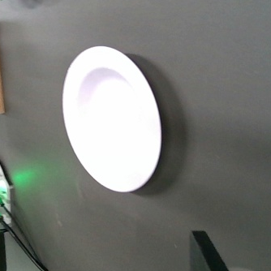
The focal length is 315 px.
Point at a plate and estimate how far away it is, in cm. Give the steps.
Location: (111, 118)
Edge pixels: (95, 47), (129, 192)
Size in pixels = √((129 - 95)² + (192 - 47)²) = 149 px
True size ≈ 21.6 cm
Distance = focal length × true size / size in pixels = 315 × 21.6 / 149 = 45.7 cm
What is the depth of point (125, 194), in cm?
52.5
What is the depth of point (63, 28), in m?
0.555
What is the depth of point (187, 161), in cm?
41.2
